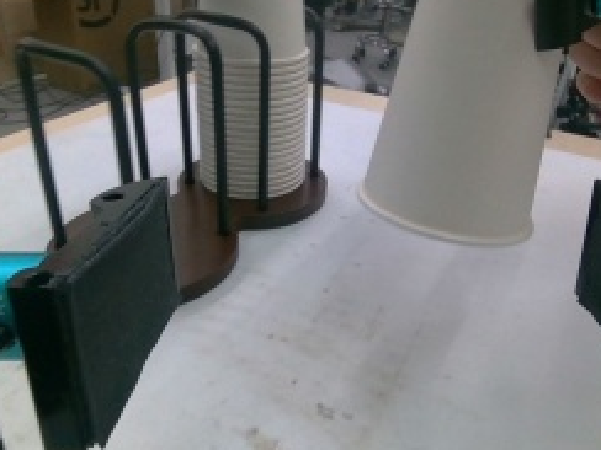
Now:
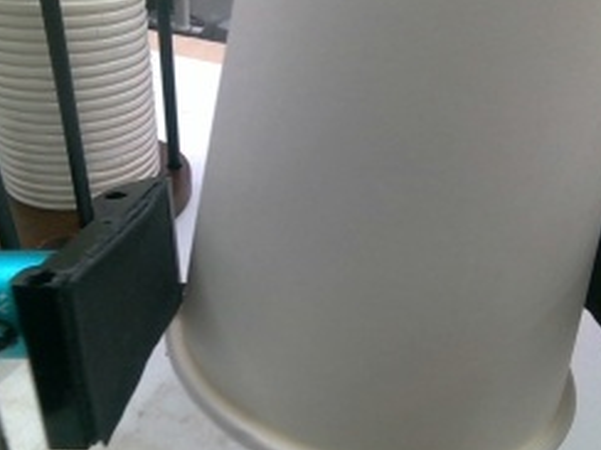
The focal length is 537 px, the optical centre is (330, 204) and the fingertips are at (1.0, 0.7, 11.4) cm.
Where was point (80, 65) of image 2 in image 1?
[270, 100]
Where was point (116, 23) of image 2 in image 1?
[293, 73]
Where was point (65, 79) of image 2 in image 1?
[265, 109]
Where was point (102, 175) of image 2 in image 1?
[275, 176]
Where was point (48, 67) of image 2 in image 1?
[255, 101]
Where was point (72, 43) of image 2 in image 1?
[270, 85]
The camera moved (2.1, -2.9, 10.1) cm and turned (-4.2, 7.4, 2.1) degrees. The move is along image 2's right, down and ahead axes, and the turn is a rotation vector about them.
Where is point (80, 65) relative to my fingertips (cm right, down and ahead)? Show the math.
Same point in image 1: (270, 100)
Lens distortion: small
Corrected for the turn = (270, 100) rotated by (4.2, -7.4, -2.1) degrees = (192, 59)
Disparity in x = 192 - 80 = 112 px
Pixels from centre = 192 - 330 = -138 px
Depth = (focal length · move right - pixels from centre · move ahead) / disparity = (537 · 2.1 - (-138) · 10.1) / 112 = (1127.7 - (-1393.8)) / 112 = 2521.5 / 112 = 22.5 cm
Right of the camera = (x - centre x) · depth / focal length = (80 - 330) · 22.5 / 537 = -10.5 cm
Down from the camera = (y - centre y) · depth / focal length = (65 - 204) · 22.5 / 537 = -5.8 cm
Offset = (right, down, depth) - fingertips = (-10.5, -5.8, 22.5) - (1.0, 0.7, 11.4) = (-11.5, -6.5, 11.1) cm
If I closed now, would that point be between the fingertips? no
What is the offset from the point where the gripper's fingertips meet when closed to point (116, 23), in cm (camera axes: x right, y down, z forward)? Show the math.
Same point in image 1: (293, 73)
Lens distortion: small
Corrected for the turn = (293, 73) rotated by (4.2, -7.4, -2.1) degrees = (215, 30)
Disparity in x = 215 - 116 = 99 px
Pixels from centre = 215 - 330 = -115 px
Depth = (focal length · move right - pixels from centre · move ahead) / disparity = (537 · 2.1 - (-115) · 10.1) / 99 = (1127.7 - (-1161.5)) / 99 = 2289.2 / 99 = 23.1 cm
Right of the camera = (x - centre x) · depth / focal length = (116 - 330) · 23.1 / 537 = -9.2 cm
Down from the camera = (y - centre y) · depth / focal length = (23 - 204) · 23.1 / 537 = -7.8 cm
Offset = (right, down, depth) - fingertips = (-9.2, -7.8, 23.1) - (1.0, 0.7, 11.4) = (-10.2, -8.5, 11.7) cm
If I closed now, would that point be between the fingertips? no
